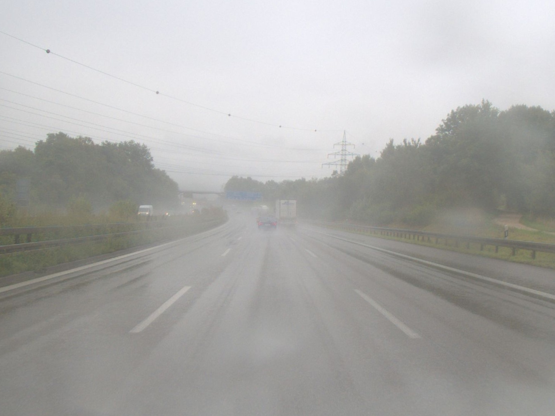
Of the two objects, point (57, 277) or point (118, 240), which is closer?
point (57, 277)

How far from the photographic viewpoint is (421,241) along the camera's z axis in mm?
39995

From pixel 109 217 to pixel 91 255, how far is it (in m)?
9.61

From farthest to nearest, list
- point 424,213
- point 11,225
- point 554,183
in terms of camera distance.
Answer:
point 554,183, point 424,213, point 11,225

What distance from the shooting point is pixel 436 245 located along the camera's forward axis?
1409 inches

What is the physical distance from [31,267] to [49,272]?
2.83ft

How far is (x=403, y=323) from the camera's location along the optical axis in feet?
32.5

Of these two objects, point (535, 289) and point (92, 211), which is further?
point (92, 211)

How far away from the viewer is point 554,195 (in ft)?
219

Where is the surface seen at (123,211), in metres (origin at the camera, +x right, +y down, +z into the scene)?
(-9.45, 0.18, 40.87)

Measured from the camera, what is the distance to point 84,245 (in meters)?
23.5

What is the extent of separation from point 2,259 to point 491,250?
21101 mm

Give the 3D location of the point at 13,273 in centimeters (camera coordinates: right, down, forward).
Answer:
(-658, 155, 1665)

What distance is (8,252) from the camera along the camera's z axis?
16564 millimetres

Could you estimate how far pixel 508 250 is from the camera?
89.0 ft

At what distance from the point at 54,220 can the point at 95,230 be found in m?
2.26

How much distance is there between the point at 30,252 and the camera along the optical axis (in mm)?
17975

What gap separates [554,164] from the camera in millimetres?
68120

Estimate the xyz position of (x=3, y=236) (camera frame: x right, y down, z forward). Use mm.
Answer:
(-7016, 706, 17112)

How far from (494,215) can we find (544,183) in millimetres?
44544

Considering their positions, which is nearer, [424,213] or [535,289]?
[535,289]

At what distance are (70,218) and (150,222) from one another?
1299 cm

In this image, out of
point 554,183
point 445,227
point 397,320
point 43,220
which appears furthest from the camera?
point 554,183
